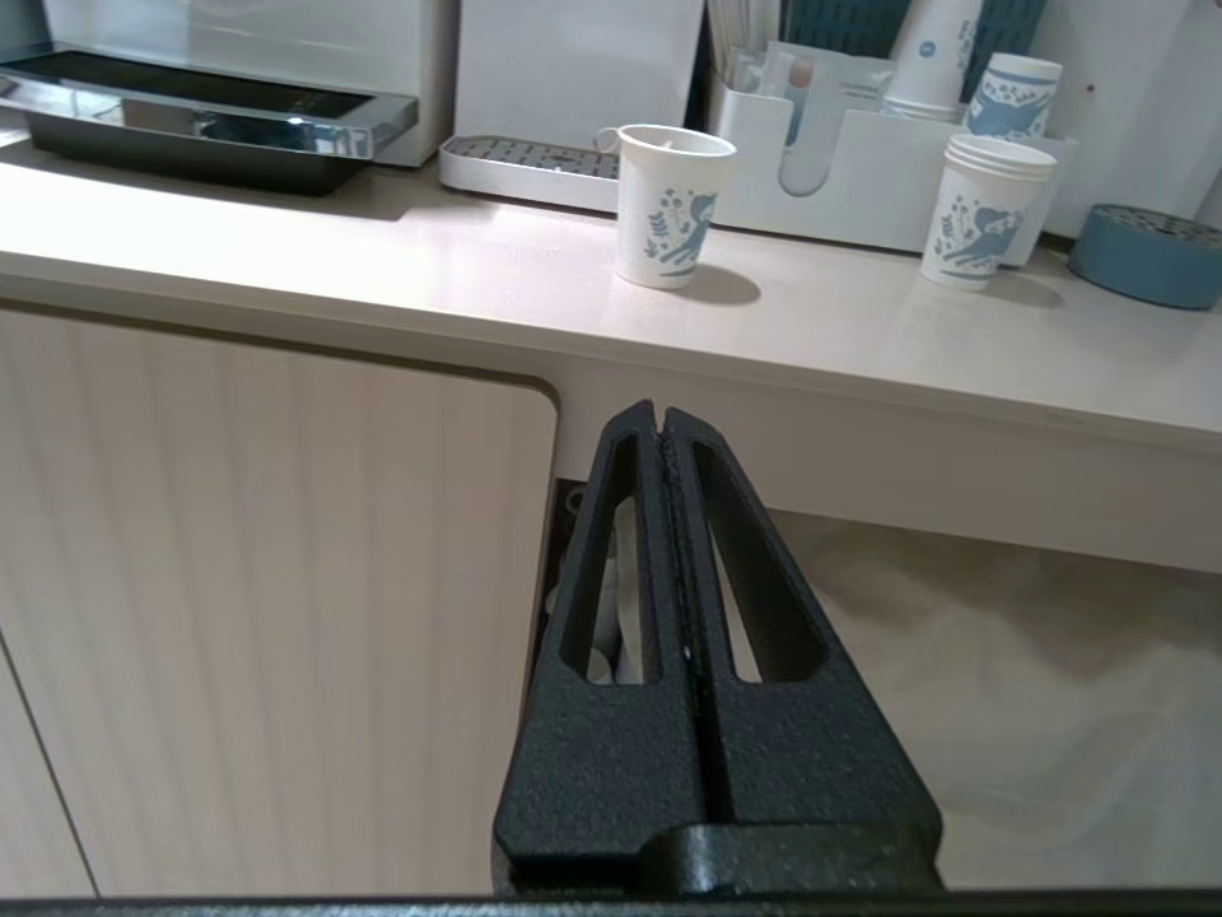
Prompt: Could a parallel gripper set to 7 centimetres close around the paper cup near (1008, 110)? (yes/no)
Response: Yes

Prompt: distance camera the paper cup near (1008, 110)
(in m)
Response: 0.637 metres

